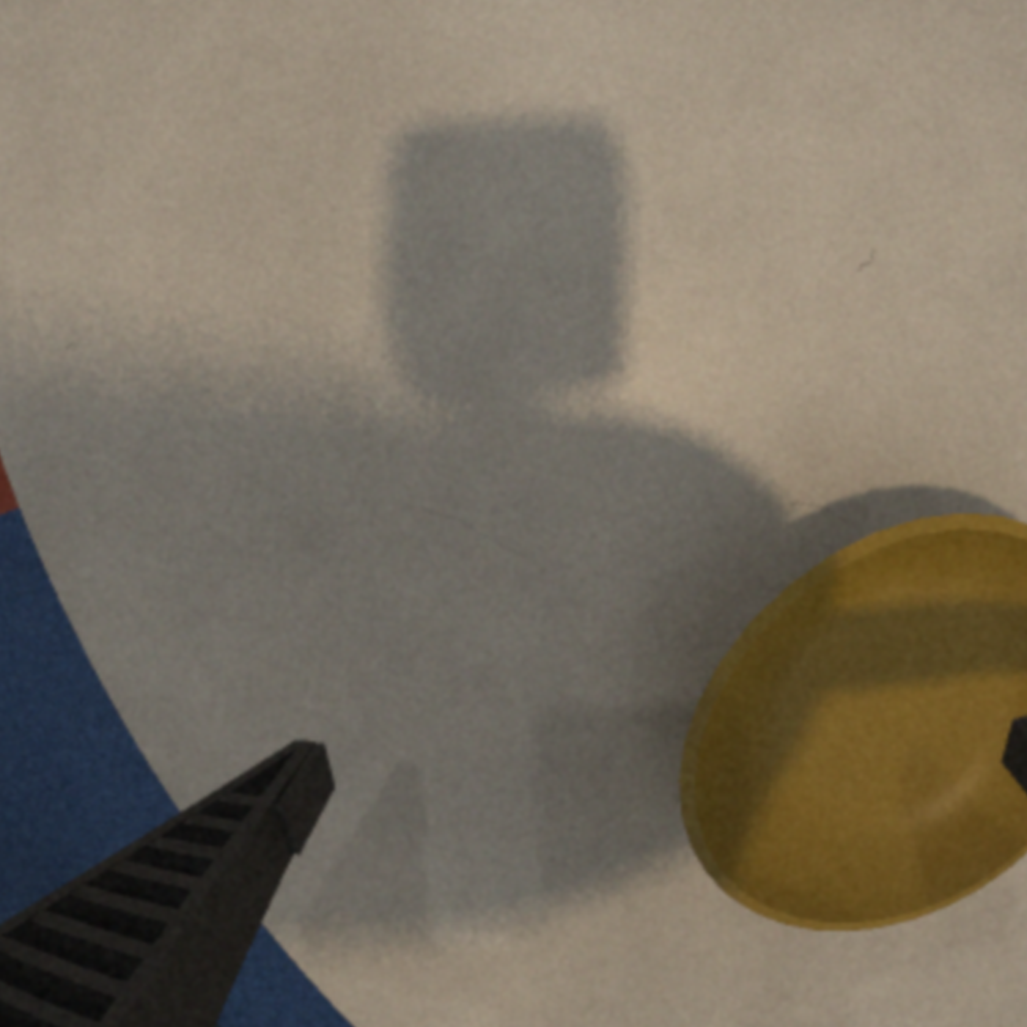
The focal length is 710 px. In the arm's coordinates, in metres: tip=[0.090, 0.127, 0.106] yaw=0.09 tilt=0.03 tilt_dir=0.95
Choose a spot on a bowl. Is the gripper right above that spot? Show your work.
Bowl: pixel (893, 720)
Spot straight below the gripper: (652, 628)
Offset right in the image ≈ 0.056 m
Offset up in the image ≈ -0.025 m
Image right, in the arm's axes = (cos(yaw), sin(yaw)) = (cos(0.09), sin(0.09)) = (0.996, 0.090)
Image up, in the arm's axes = (-sin(yaw), cos(yaw)) = (-0.090, 0.996)
Move = offset right × image right + offset up × image up = 0.056 × (0.996, 0.090) + (-0.025) × (-0.090, 0.996) = (0.058, -0.020) m
Goal = tip + move = (0.090, 0.127) + (0.058, -0.020) = (0.148, 0.107) m
Length of the move = √(0.058² + (-0.020)²) = 0.061 m
Lined up (within 0.02 m)? 0.061 ≥ 0.02, so no
